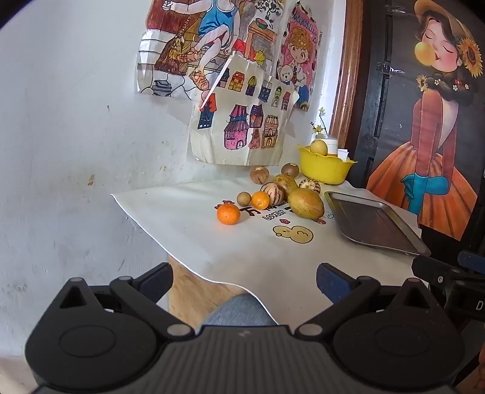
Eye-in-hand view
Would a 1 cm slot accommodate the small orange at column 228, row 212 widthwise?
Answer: no
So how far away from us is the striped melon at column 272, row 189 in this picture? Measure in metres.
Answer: 0.422 m
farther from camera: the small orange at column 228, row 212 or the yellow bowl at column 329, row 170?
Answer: the yellow bowl
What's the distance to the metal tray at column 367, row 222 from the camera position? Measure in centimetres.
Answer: 45.1 cm
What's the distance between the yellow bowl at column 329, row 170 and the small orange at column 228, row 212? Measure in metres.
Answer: 0.478 m
